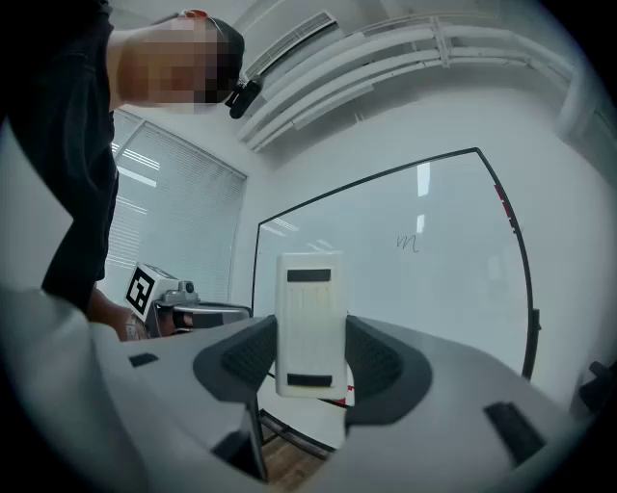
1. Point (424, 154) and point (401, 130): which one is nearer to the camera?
Point (424, 154)
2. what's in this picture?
A gripper holds a pale block with two dark strips in front of a framed whiteboard, while a person in dark clothing with a head-mounted device stands on the left near a window with blinds.
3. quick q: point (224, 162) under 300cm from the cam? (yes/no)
Yes
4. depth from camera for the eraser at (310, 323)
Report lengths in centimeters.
10.3cm
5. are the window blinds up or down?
Down
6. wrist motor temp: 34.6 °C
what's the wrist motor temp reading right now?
The wrist motor temperature reads 34.6 °C.
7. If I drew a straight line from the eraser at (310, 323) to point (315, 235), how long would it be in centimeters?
56.3cm
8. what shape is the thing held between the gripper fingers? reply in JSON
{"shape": "rectangular"}
